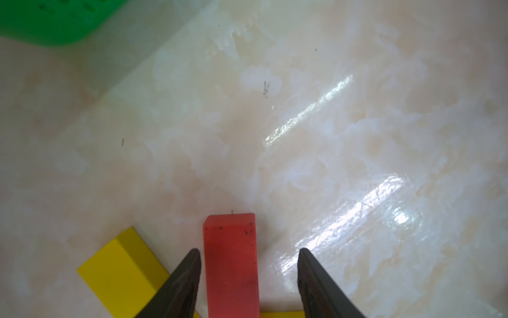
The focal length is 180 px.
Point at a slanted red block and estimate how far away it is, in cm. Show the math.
Position in the image: (228, 230)
Endpoints: (205, 268), (257, 265)
Apparent size = √((257 - 205)² + (268 - 265)²) = 52 px
Physical size ≈ 3.0 cm
Depth = focal length × physical size / apparent size = 180 × 3.0 / 52 = 10.4 cm
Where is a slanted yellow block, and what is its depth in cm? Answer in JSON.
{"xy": [124, 274], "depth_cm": 10.1}
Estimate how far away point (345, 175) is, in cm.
11.2
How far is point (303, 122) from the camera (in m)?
0.11
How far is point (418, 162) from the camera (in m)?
0.11
